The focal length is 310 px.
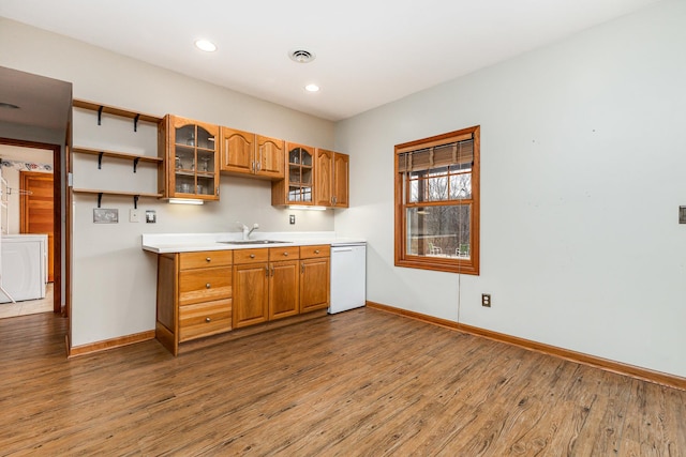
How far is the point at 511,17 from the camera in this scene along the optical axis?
2377 millimetres

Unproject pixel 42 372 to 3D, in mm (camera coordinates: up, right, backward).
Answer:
(-1079, -2242, -2344)

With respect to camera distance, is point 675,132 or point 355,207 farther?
point 355,207

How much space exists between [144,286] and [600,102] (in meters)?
4.31

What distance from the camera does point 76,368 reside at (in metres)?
2.42

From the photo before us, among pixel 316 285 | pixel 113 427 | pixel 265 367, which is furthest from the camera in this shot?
pixel 316 285

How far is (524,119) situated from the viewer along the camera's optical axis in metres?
2.88

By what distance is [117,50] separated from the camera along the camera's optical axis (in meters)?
2.83

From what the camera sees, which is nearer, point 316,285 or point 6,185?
point 316,285

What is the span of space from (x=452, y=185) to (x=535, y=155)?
845mm

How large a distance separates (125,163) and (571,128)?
13.0 ft

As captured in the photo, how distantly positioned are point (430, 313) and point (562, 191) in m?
1.80

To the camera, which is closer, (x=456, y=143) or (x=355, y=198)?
(x=456, y=143)

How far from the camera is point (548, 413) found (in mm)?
1864

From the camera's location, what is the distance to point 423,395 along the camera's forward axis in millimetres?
2059

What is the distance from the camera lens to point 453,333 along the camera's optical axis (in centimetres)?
323

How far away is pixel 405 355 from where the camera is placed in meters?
2.68

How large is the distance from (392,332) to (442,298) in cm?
69

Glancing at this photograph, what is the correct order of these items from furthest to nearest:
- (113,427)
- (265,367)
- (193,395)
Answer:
(265,367) > (193,395) > (113,427)

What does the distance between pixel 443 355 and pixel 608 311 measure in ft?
4.31

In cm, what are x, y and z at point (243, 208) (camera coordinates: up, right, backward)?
(24, -118, -376)

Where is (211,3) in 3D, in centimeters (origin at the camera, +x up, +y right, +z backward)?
(160, -93, -224)

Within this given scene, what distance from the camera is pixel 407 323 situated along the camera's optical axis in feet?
11.6
